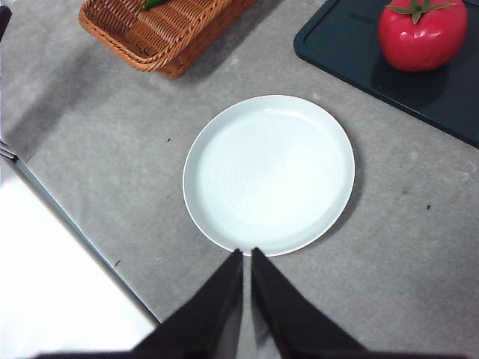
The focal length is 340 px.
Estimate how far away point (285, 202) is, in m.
0.354
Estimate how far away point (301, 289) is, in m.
0.321
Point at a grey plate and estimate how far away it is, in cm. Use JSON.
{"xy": [224, 224], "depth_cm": 36.0}
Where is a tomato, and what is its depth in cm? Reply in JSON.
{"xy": [421, 34], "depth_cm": 31.7}
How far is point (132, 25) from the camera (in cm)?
50.8
